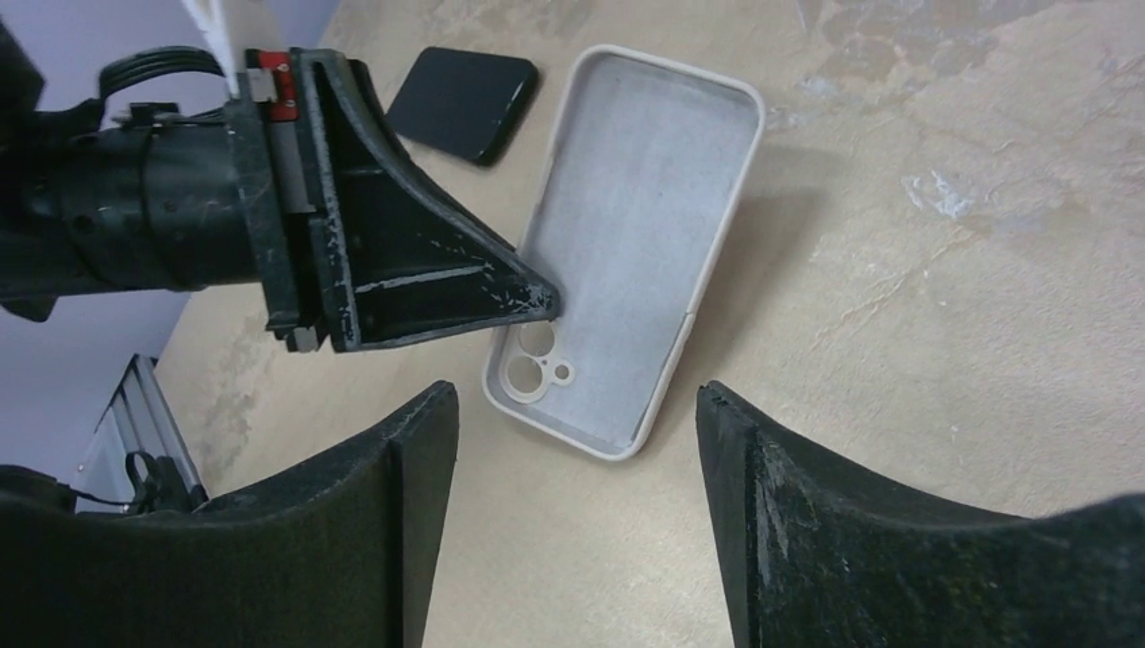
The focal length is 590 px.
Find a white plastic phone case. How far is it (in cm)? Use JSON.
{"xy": [658, 131], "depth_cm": 21.9}
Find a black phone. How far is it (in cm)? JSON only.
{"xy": [463, 100], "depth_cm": 38.0}
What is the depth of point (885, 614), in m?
0.060
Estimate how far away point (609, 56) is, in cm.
21.5
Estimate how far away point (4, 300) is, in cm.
19.5
